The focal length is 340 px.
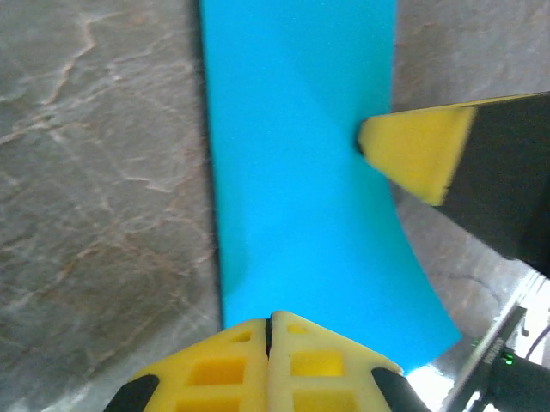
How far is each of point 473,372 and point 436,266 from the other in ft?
0.614

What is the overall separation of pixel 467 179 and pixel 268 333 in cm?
8.4

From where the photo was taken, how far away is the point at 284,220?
11.8 centimetres

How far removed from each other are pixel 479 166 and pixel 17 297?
0.133 m

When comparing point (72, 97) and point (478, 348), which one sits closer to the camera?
point (72, 97)

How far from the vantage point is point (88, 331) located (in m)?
0.083

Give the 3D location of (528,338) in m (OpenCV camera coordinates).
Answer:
(0.330, 0.169, 0.430)

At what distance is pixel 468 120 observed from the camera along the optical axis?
10.7 centimetres

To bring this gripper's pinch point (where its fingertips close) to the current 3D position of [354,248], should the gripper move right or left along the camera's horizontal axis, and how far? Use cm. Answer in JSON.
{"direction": "right", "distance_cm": 3.6}

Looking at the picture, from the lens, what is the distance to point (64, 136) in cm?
7.2

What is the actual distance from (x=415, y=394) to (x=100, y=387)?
0.078m

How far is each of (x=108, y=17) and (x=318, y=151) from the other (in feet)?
0.247

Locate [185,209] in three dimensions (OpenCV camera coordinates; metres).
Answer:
(-0.024, 0.001, 0.094)

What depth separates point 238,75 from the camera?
0.096 metres

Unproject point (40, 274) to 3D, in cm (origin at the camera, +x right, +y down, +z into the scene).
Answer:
(-5.1, 1.5, 7.4)

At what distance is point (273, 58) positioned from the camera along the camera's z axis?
0.335 feet

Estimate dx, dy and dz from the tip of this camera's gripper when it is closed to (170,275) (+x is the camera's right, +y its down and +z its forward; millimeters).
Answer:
(-29, -15, 2)

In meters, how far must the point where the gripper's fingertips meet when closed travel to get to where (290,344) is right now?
0.022

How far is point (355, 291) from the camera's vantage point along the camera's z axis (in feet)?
0.507

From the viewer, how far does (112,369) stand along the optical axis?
0.089 metres

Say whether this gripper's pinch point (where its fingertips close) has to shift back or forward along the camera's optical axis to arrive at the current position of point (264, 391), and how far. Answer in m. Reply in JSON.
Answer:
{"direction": "back", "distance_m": 0.037}

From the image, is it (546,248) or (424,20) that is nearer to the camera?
(546,248)

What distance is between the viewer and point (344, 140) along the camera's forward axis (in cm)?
13.1

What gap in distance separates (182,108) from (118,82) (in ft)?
0.055

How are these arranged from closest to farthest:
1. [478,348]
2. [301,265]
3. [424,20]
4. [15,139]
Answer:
[15,139] < [301,265] < [424,20] < [478,348]

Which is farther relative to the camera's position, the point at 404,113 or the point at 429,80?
the point at 429,80

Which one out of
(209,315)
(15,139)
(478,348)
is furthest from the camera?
(478,348)
